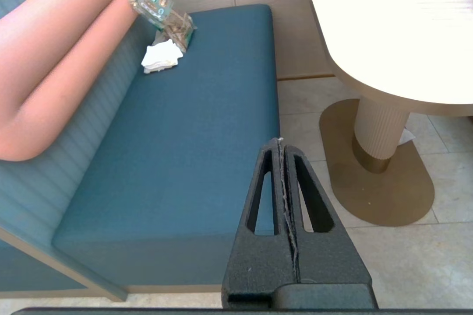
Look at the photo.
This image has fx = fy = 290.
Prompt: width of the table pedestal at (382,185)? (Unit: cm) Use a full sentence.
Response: The true width of the table pedestal at (382,185) is 39.5 centimeters.

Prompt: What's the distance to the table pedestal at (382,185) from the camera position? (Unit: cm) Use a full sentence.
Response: From the lens, the table pedestal at (382,185) is about 112.8 centimeters away.

